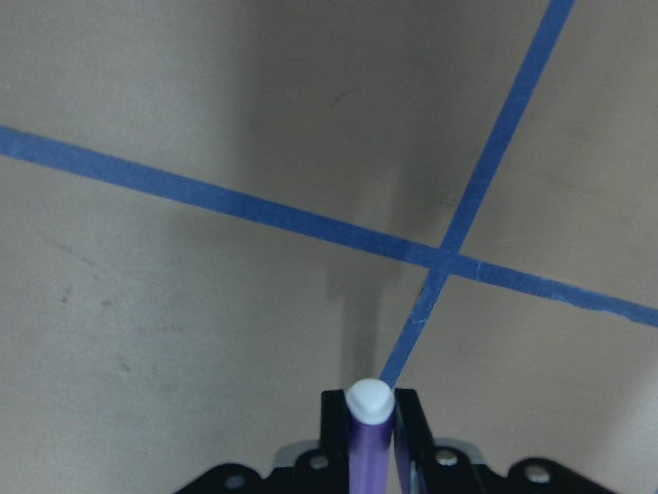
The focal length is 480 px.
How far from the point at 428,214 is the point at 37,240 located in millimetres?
152

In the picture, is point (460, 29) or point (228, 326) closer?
point (460, 29)

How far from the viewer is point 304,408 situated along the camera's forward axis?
233mm

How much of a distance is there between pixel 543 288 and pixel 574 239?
28 mm

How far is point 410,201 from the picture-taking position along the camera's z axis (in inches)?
7.84

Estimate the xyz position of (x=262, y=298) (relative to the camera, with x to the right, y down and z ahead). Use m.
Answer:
(-0.030, 0.021, 0.204)

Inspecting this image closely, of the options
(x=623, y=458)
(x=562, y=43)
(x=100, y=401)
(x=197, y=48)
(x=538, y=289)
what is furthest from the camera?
(x=623, y=458)

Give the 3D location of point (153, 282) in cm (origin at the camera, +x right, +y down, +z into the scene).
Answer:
(-7.1, 1.3, 19.1)

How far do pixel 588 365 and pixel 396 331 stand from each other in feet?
0.391

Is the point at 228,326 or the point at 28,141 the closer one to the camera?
the point at 28,141

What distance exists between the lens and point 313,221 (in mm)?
194

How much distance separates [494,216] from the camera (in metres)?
0.210

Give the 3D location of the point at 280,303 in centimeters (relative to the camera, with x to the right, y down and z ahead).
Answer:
(-2.2, 2.3, 20.6)

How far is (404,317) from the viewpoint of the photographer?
22.3cm

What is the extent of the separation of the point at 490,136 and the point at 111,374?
0.188m

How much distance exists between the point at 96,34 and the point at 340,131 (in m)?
0.087

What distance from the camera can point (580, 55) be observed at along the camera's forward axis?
0.617 ft

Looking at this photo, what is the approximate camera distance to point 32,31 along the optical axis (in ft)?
0.487

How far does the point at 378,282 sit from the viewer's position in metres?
0.212

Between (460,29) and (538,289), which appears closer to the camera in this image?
(460,29)

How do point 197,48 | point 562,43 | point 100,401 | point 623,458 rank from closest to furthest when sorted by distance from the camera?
point 197,48
point 562,43
point 100,401
point 623,458

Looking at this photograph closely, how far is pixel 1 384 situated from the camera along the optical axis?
0.195m

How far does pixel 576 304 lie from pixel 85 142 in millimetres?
232
